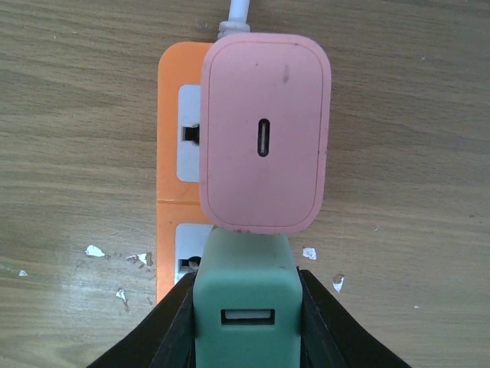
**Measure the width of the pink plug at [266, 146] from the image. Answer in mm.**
26 mm

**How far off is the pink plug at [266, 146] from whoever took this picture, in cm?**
6.2 cm

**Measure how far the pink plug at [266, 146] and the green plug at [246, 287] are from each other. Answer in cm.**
3.3 cm

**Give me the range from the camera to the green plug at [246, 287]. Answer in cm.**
7.0 cm

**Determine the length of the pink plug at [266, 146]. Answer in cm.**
4.1 cm

